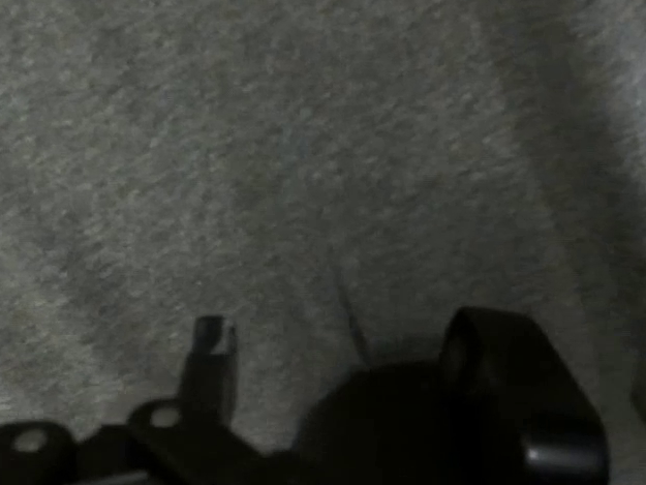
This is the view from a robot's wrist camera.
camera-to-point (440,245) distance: 204 millimeters
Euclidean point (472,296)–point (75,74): 120 millimeters
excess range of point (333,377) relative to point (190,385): 93 millimeters
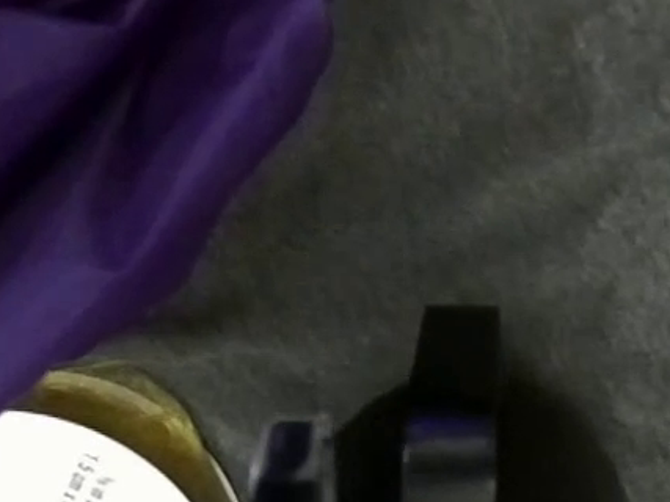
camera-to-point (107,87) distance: 205 millimeters
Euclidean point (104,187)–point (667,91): 123 millimeters
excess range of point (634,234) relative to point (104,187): 60 millimeters
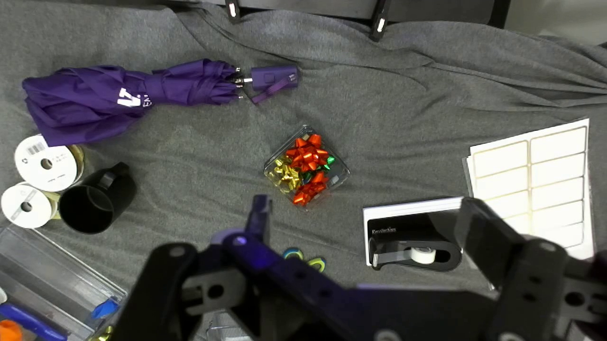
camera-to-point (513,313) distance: 77 millimeters
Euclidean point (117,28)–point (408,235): 591 millimeters
